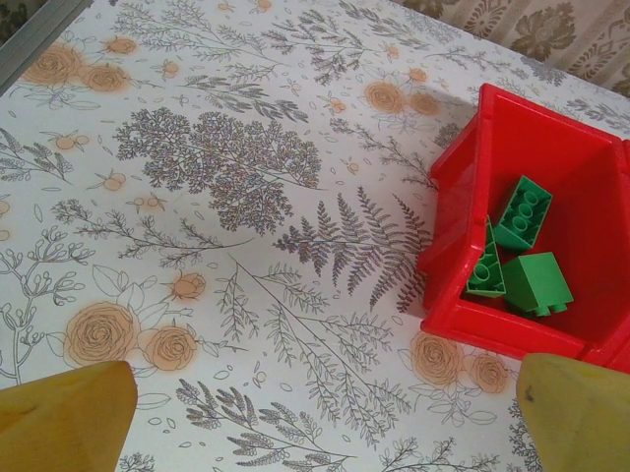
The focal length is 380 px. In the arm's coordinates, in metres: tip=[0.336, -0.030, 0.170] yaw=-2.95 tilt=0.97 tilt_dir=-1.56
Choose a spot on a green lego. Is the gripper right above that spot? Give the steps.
Green lego: pixel (536, 289)
Going straight down, the gripper lands at: (259, 415)
Gap right in the image ≈ 0.186 m
Gap up in the image ≈ 0.079 m
Image right, in the arm's axes = (cos(yaw), sin(yaw)) = (cos(-2.95), sin(-2.95)) = (-0.982, -0.190)
Image up, in the arm's axes = (-sin(yaw), cos(yaw)) = (0.190, -0.982)
Move = gap right × image right + gap up × image up = 0.186 × (-0.982, -0.190) + 0.079 × (0.190, -0.982) = (-0.168, -0.113) m
New position = tip + move = (0.336, -0.030) + (-0.168, -0.113) = (0.168, -0.143) m
Length of the move = √((-0.168)² + (-0.113)²) = 0.202 m
Lined up (within 0.02 m)? 0.202 ≥ 0.02, so no
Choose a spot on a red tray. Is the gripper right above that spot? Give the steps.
Red tray: pixel (515, 138)
Going straight down, the gripper lands at: (259, 415)
Gap right in the image ≈ 0.185 m
Gap up in the image ≈ 0.196 m
Image right, in the arm's axes = (cos(yaw), sin(yaw)) = (cos(-2.95), sin(-2.95)) = (-0.982, -0.190)
Image up, in the arm's axes = (-sin(yaw), cos(yaw)) = (0.190, -0.982)
Move = gap right × image right + gap up × image up = 0.185 × (-0.982, -0.190) + 0.196 × (0.190, -0.982) = (-0.144, -0.228) m
New position = tip + move = (0.336, -0.030) + (-0.144, -0.228) = (0.192, -0.258) m
Length of the move = √((-0.144)² + (-0.228)²) = 0.270 m
Lined up (within 0.02 m)? 0.270 ≥ 0.02, so no
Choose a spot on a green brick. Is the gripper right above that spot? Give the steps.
Green brick: pixel (484, 282)
Going straight down, the gripper lands at: (259, 415)
Gap right in the image ≈ 0.159 m
Gap up in the image ≈ 0.088 m
Image right, in the arm's axes = (cos(yaw), sin(yaw)) = (cos(-2.95), sin(-2.95)) = (-0.982, -0.190)
Image up, in the arm's axes = (-sin(yaw), cos(yaw)) = (0.190, -0.982)
Move = gap right × image right + gap up × image up = 0.159 × (-0.982, -0.190) + 0.088 × (0.190, -0.982) = (-0.139, -0.117) m
New position = tip + move = (0.336, -0.030) + (-0.139, -0.117) = (0.197, -0.147) m
Length of the move = √((-0.139)² + (-0.117)²) = 0.182 m
Lined up (within 0.02 m)? 0.182 ≥ 0.02, so no
